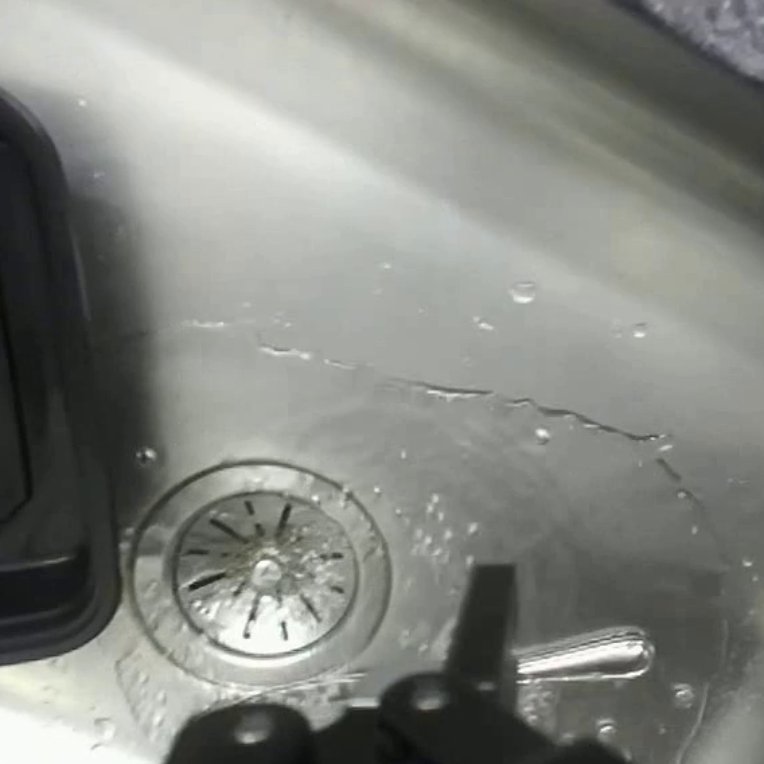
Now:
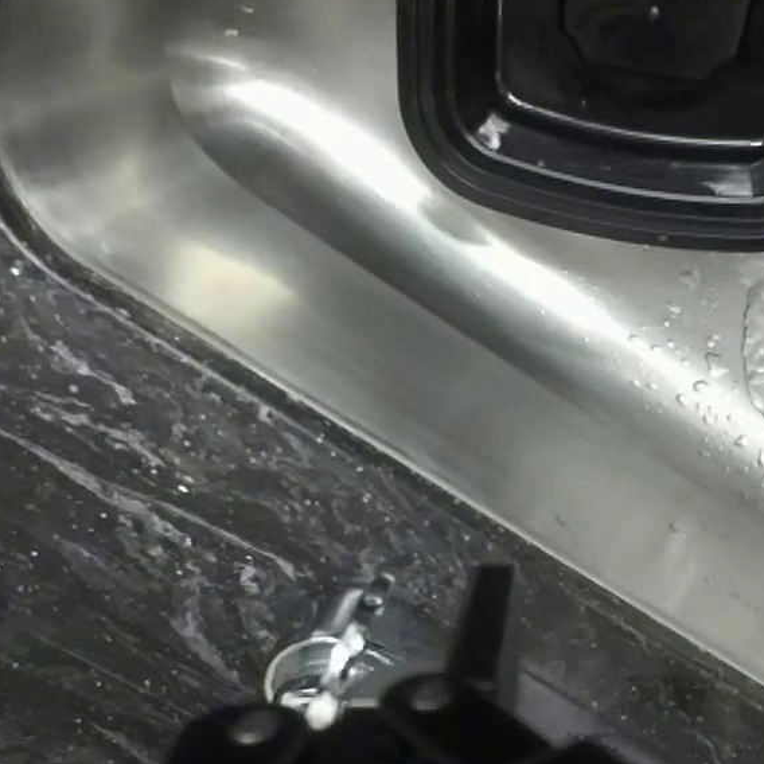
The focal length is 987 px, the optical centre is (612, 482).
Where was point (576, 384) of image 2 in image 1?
out of view
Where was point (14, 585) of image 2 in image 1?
out of view
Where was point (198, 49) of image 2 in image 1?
out of view
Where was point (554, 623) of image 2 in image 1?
out of view
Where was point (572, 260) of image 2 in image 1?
out of view
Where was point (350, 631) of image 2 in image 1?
out of view
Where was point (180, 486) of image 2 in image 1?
out of view
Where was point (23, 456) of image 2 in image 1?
out of view
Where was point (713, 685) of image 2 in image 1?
out of view
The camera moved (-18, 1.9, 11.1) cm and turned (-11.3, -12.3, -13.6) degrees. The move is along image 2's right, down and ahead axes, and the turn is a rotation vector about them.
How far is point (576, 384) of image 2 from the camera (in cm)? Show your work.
Match in image 1: out of view, so can't triangulate
Estimated depth ≈ 37.8 cm
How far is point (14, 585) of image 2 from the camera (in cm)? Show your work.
Match in image 1: out of view, so can't triangulate
Estimated depth ≈ 30.9 cm
